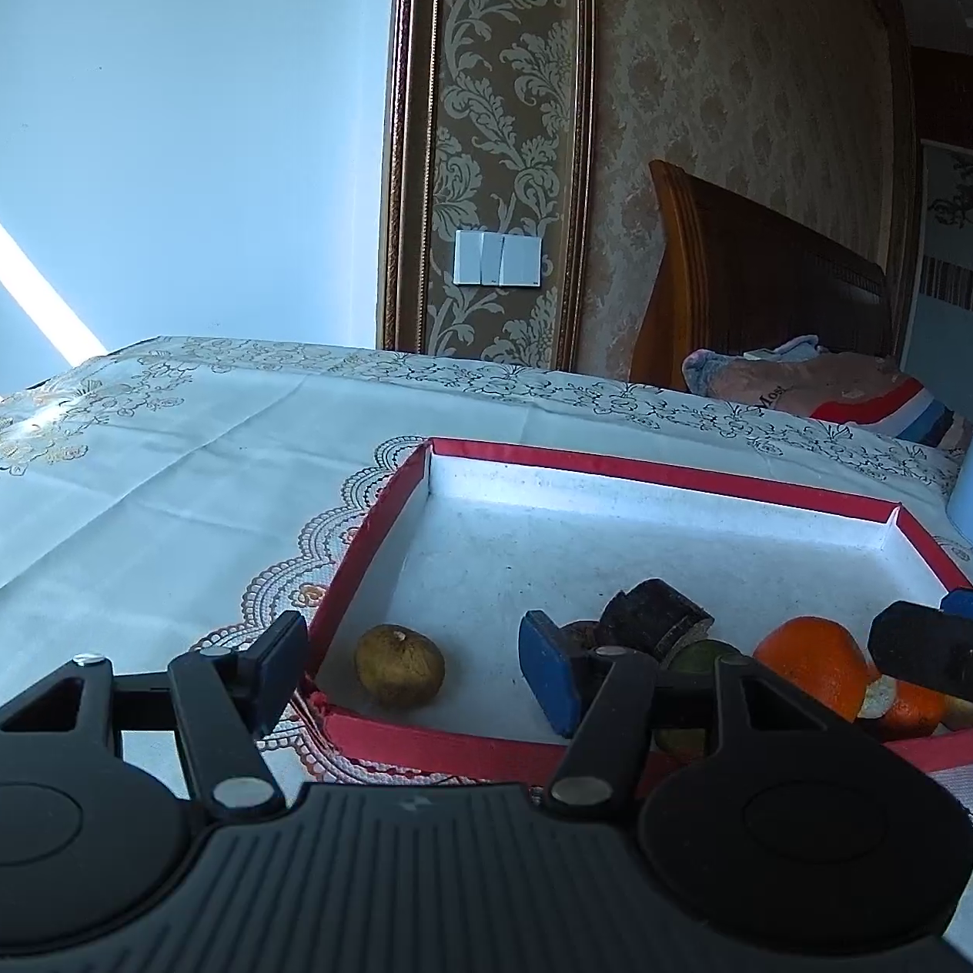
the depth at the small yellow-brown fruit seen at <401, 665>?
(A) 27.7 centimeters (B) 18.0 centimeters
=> (B)
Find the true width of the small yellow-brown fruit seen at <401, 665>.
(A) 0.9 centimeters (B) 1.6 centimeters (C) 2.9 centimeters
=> (C)
